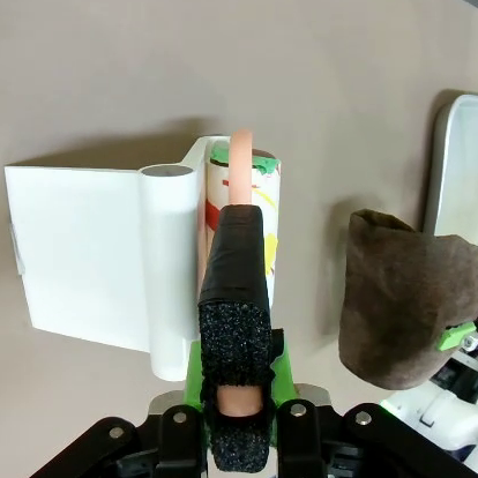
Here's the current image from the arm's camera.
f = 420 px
The white roll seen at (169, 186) vs the cloth seen at (415, 284): which one is larger in actual size? The cloth
Compared with the cloth seen at (415, 284), which side is the white roll on in the image, left or right? Left
If the robot picked up the cloth seen at (415, 284) and carried it over to the white roll, would it move up or down in the image? Up
